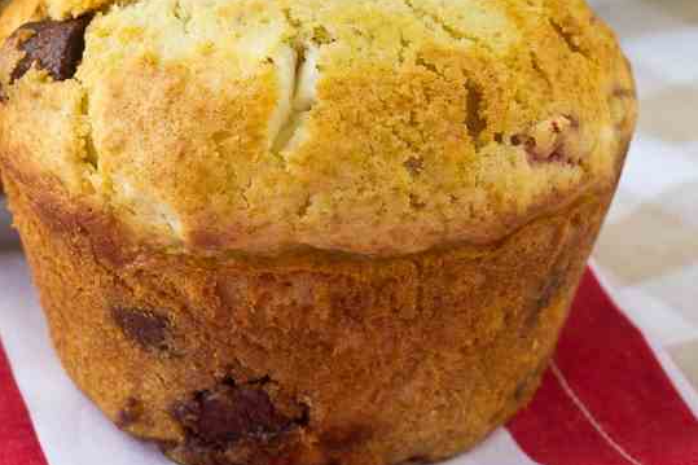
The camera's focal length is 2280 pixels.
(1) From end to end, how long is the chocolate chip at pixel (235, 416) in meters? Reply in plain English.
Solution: The longest measurement of the chocolate chip at pixel (235, 416) is around 0.016 m.
